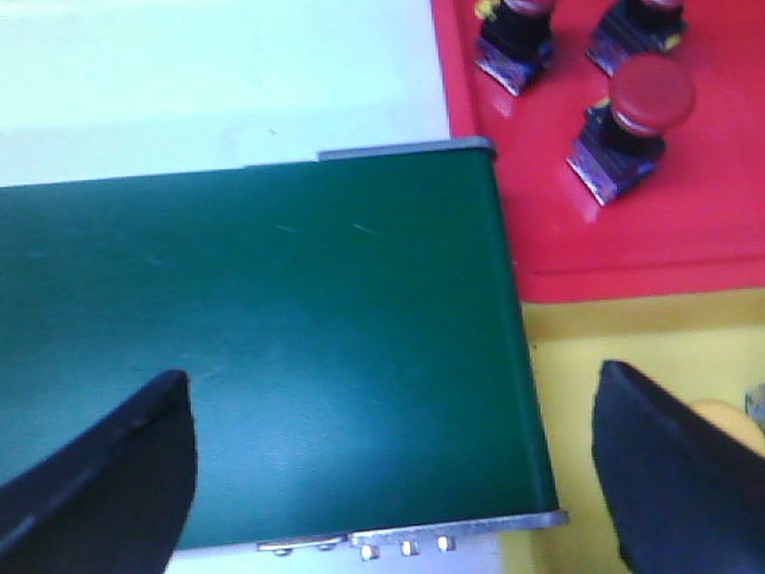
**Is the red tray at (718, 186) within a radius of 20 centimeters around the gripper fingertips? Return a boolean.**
False

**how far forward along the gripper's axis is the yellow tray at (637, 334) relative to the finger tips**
Approx. 19.7 centimeters

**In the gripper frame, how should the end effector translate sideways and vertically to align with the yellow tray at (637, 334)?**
Right 11.9 centimeters, down 9.1 centimeters

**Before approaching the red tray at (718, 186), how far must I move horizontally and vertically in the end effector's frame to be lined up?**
Right 17.4 centimeters, down 3.2 centimeters

